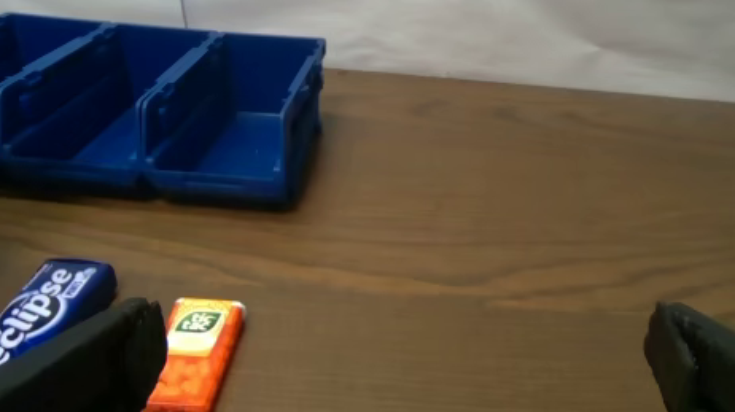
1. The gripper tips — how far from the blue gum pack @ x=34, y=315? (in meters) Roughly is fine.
0.25 metres.
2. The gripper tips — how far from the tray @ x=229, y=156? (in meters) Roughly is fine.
0.37 metres.
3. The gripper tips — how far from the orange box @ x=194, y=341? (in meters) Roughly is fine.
0.20 metres.
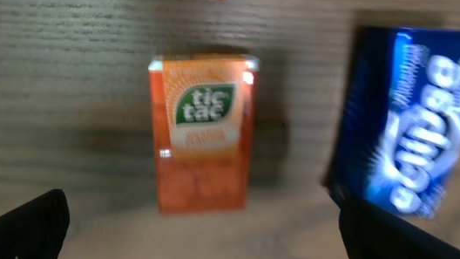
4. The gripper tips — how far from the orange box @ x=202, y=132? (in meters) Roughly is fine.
0.03 metres.
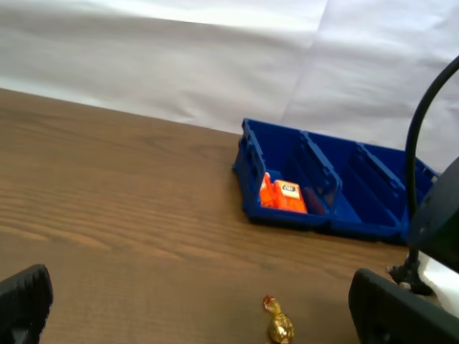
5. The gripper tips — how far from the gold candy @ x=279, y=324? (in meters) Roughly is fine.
0.21 metres.
